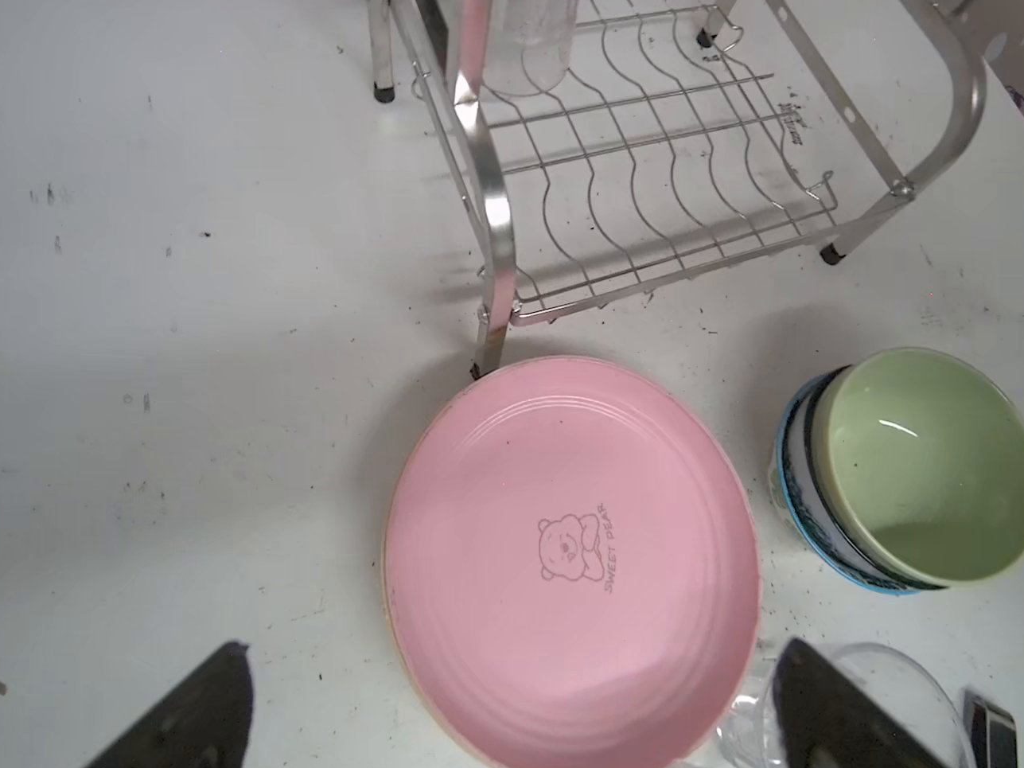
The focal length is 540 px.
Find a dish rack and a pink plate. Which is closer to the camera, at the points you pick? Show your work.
Dish rack: pixel (637, 165), depth ≈ 44.2 cm
Pink plate: pixel (574, 586), depth ≈ 29.5 cm
Comparison: 29.5 < 44.2
Answer: pink plate
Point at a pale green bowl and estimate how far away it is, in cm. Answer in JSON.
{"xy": [924, 457], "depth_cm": 31.8}
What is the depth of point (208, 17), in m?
0.42
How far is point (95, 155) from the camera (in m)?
0.36
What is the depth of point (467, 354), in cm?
35.8
